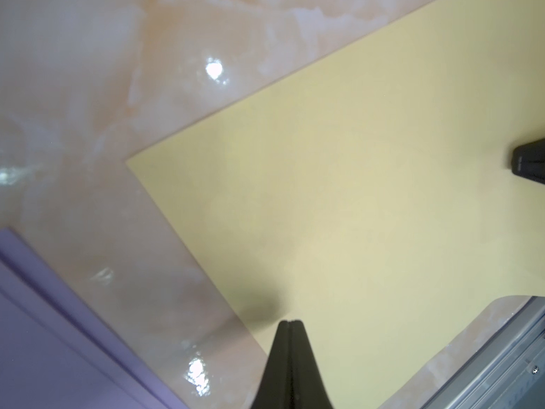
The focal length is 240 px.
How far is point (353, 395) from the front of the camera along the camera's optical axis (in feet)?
0.466

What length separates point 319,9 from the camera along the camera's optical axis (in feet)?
0.239

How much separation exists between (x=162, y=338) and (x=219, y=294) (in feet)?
0.078

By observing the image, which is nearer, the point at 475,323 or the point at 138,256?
the point at 138,256

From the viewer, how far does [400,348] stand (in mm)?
143

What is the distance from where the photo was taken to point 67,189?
6.8 centimetres

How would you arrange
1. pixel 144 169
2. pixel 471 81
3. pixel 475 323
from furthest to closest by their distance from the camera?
pixel 475 323 → pixel 471 81 → pixel 144 169

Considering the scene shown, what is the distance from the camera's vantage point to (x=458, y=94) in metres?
0.097

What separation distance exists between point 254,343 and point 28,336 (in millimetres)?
73

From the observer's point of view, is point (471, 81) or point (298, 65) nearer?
point (298, 65)

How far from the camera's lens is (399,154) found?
97mm

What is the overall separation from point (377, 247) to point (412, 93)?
65 millimetres

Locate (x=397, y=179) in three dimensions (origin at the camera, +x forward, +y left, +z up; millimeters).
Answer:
(101, -56, 11)

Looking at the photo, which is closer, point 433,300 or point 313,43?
point 313,43

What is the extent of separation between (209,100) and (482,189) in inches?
5.67

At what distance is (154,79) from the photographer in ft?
0.217

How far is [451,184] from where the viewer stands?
0.112 meters

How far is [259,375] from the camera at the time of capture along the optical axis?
0.111 m

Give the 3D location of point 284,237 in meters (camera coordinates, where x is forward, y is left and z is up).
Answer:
(0.093, -0.005, -0.012)

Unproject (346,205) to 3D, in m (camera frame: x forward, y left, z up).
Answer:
(0.097, -0.032, 0.000)

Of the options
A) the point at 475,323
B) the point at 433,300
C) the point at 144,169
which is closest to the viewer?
the point at 144,169

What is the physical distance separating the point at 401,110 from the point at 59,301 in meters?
0.132

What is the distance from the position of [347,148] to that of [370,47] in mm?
34
